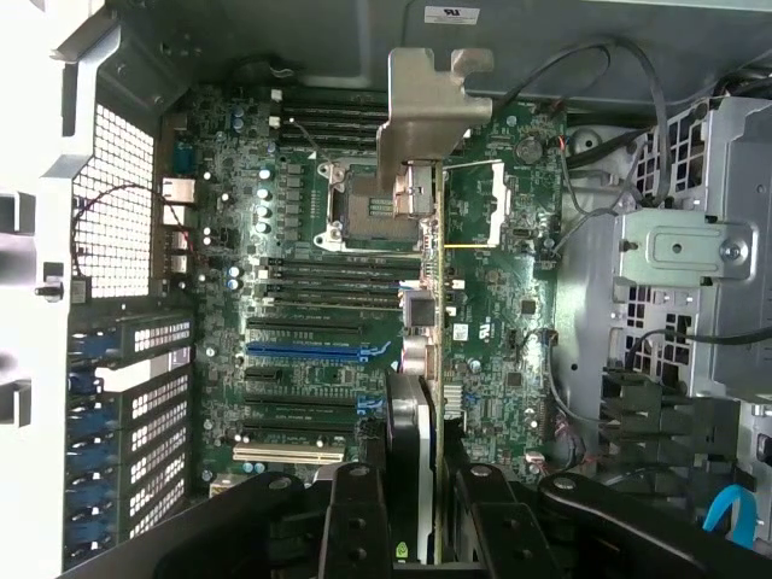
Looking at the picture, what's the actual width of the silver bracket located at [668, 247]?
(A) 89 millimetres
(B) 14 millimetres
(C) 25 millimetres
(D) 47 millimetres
D
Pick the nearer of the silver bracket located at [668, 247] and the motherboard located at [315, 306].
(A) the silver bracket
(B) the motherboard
A
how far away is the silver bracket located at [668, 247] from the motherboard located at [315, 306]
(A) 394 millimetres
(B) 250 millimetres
B
